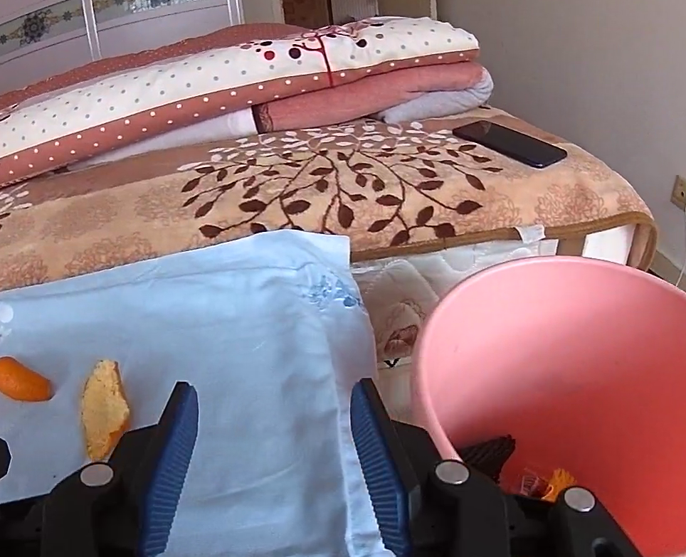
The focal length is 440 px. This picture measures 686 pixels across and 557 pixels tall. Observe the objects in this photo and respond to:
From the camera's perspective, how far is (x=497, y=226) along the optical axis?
43.6cm

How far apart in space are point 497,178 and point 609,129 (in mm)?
1222

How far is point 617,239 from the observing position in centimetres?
48.1

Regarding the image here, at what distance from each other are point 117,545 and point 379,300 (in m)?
0.419

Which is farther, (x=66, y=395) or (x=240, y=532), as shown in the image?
(x=66, y=395)

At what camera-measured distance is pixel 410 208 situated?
432mm

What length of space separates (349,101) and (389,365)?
37.3 centimetres

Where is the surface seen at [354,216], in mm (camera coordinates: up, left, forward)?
(60, -11, 422)

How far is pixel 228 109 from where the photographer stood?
22.38 inches

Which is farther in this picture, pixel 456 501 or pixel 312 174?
pixel 312 174

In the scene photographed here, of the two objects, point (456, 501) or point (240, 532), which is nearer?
point (456, 501)

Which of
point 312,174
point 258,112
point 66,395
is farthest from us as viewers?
point 258,112

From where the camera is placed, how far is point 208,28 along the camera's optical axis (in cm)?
215.1

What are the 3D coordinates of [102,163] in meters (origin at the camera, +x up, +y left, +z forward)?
(0.172, 0.348, 0.557)

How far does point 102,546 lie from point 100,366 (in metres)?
0.205

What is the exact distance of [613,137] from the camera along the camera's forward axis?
1280 mm

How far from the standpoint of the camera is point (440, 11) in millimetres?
2229

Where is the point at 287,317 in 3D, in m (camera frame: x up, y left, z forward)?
(-0.026, 0.037, 0.292)

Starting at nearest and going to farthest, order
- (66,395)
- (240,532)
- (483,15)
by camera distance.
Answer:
(240,532) < (66,395) < (483,15)

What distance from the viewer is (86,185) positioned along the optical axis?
50.3cm

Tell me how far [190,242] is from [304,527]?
0.983ft

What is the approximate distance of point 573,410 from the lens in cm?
32.4

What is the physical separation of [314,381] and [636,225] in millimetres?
486
